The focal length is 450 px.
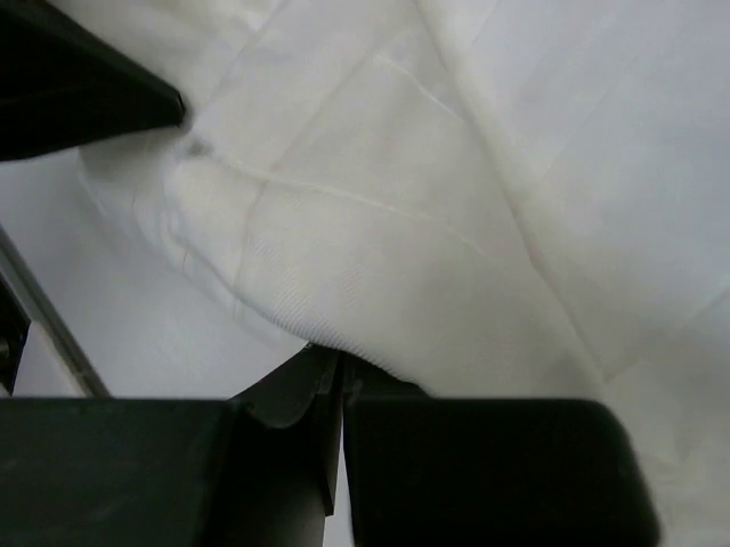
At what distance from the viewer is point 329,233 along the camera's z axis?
6.04 inches

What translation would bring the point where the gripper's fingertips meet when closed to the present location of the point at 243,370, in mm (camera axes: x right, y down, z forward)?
(-65, 36, 110)

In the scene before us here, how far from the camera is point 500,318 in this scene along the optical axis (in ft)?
0.478

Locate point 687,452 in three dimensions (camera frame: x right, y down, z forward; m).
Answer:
(0.105, 0.056, 0.144)

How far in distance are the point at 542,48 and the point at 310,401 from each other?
14.3 centimetres

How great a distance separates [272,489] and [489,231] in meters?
0.119

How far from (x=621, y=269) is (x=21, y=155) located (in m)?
0.259

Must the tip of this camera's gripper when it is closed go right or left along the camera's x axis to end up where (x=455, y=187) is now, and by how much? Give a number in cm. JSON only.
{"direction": "right", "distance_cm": 3.7}

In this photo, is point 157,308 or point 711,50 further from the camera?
point 157,308

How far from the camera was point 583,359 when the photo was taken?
15.1 cm

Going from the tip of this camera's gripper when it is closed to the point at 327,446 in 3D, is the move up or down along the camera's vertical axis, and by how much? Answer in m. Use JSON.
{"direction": "down", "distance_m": 0.021}

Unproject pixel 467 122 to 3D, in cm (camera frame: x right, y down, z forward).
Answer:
(3.7, -5.7, 16.0)

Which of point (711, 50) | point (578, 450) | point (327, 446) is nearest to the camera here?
point (578, 450)

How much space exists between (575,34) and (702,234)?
7.6 centimetres

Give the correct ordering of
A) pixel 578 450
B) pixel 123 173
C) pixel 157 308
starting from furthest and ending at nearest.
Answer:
1. pixel 157 308
2. pixel 123 173
3. pixel 578 450

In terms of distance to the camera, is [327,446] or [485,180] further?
[485,180]

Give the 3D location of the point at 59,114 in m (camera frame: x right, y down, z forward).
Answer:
(-0.140, -0.076, 0.202)

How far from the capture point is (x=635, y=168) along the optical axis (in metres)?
0.142

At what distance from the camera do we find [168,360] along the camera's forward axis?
0.989 feet

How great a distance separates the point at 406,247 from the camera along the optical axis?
14.7cm

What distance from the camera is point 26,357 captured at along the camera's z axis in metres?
0.418

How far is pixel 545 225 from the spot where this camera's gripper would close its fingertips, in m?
0.080

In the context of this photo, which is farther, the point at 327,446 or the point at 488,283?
the point at 488,283

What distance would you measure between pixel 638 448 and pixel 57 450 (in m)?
0.171

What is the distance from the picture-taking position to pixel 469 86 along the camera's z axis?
16.4 centimetres

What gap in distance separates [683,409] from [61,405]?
0.170m

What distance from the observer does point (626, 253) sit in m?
0.146
